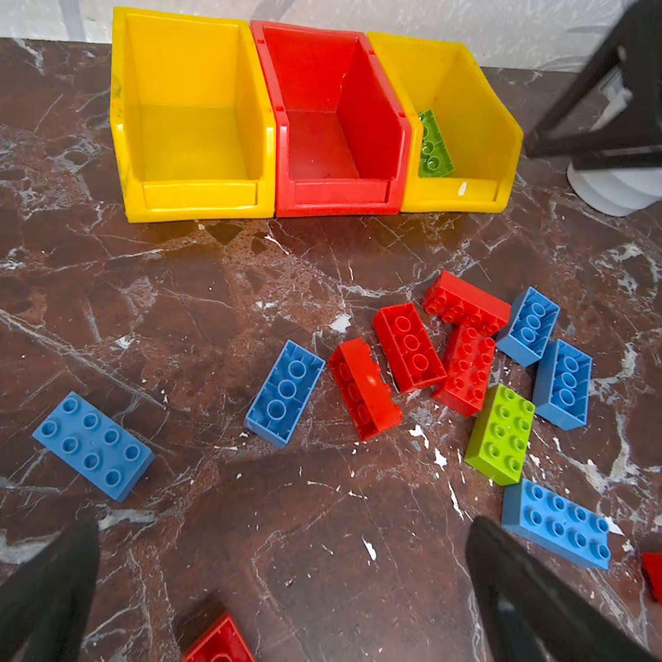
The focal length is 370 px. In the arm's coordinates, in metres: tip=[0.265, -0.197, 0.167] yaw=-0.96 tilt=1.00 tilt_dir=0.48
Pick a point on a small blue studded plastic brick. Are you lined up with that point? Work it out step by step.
Small blue studded plastic brick: pixel (543, 518)
Spot straight below the gripper: (231, 548)
Gap right in the picture ≈ 0.206 m
Gap up in the picture ≈ 0.016 m
Picture right, in the arm's axes = (cos(yaw), sin(yaw)) = (cos(-0.96), sin(-0.96)) = (0.574, -0.819)
Picture up, in the arm's axes = (-sin(yaw), cos(yaw)) = (0.819, 0.574)
Move = gap right × picture right + gap up × picture up = 0.206 × (0.574, -0.819) + 0.016 × (0.819, 0.574) = (0.131, -0.160) m
New position = tip + move = (0.265, -0.197) + (0.131, -0.160) = (0.396, -0.357) m
Distance to move = √(0.131² + (-0.160)²) = 0.207 m
Lined up (within 0.02 m)? 0.207 ≥ 0.02, so no
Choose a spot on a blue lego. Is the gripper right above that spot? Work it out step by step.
Blue lego: pixel (565, 368)
Spot straight below the gripper: (231, 548)
Gap right in the picture ≈ 0.270 m
Gap up in the picture ≈ 0.122 m
Picture right, in the arm's axes = (cos(yaw), sin(yaw)) = (cos(-0.96), sin(-0.96)) = (0.574, -0.819)
Picture up, in the arm's axes = (-sin(yaw), cos(yaw)) = (0.819, 0.574)
Move = gap right × picture right + gap up × picture up = 0.270 × (0.574, -0.819) + 0.122 × (0.819, 0.574) = (0.255, -0.151) m
New position = tip + move = (0.265, -0.197) + (0.255, -0.151) = (0.520, -0.348) m
Distance to move = √(0.255² + (-0.151)²) = 0.296 m
Lined up (within 0.02 m)? 0.296 ≥ 0.02, so no
